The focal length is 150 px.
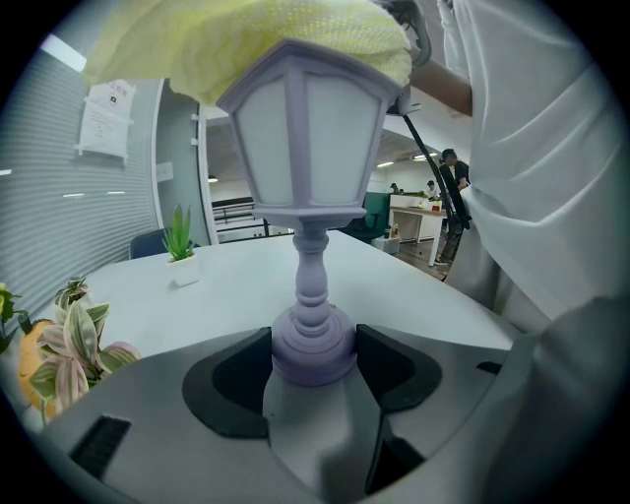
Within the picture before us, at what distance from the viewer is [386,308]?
0.535ft

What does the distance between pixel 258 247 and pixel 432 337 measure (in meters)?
0.41

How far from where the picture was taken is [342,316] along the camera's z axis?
0.10m

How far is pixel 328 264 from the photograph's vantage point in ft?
0.94

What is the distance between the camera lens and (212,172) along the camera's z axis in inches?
96.59

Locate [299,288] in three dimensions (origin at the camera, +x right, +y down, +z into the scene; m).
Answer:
(-0.008, 0.019, 0.076)

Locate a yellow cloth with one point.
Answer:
(246,38)

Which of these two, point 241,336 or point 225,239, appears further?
point 225,239

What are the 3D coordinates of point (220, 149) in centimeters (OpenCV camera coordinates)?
(-182.5, -199.9, 224.6)

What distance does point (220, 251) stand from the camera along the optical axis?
14.65 inches

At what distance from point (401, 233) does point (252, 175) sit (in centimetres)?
366.6

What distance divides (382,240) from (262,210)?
2984 millimetres

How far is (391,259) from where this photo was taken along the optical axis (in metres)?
0.30

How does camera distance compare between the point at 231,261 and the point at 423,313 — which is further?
the point at 231,261

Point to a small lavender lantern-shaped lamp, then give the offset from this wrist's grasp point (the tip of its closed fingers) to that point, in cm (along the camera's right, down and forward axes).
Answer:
(311, 129), offset (-0.9, -9.4, -6.9)

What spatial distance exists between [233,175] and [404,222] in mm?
3827

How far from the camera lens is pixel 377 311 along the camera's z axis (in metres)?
0.16

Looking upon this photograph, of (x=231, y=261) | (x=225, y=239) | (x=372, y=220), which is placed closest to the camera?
(x=231, y=261)

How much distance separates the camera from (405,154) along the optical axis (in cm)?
324.6
